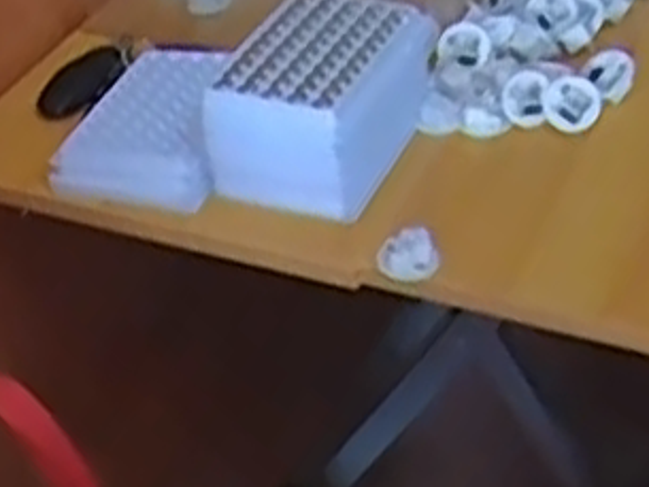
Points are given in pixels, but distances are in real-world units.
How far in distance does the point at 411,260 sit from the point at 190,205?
0.139m

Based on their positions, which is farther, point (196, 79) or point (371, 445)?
point (371, 445)

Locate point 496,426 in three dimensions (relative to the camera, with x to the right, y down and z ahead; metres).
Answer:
(0.133, 0.141, 1.018)

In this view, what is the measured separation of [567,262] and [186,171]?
28.3cm

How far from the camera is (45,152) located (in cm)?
80.6

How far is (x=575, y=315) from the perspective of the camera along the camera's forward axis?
921 mm

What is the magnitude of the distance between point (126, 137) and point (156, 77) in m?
0.070

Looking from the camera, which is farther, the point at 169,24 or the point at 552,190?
the point at 169,24

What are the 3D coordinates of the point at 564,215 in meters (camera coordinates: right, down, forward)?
(0.155, -0.018, 0.856)

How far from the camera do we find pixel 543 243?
87.9 centimetres

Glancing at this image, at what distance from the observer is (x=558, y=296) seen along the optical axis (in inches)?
35.87

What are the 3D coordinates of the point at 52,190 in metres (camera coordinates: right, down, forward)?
(-0.162, -0.032, 0.777)

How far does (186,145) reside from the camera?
0.762m

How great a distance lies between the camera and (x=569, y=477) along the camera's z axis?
3.379 ft

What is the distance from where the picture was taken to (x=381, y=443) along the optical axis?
1.084m

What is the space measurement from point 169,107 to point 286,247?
0.432 ft

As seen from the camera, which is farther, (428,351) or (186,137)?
(428,351)

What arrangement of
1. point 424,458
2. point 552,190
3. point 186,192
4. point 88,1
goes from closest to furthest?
point 186,192
point 552,190
point 88,1
point 424,458

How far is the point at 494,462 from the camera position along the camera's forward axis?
41.23 inches

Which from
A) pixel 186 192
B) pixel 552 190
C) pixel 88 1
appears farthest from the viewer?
pixel 88 1

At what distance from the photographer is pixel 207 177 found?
760 millimetres

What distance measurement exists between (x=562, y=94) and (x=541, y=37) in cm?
6.4

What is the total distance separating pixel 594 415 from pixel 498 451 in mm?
90
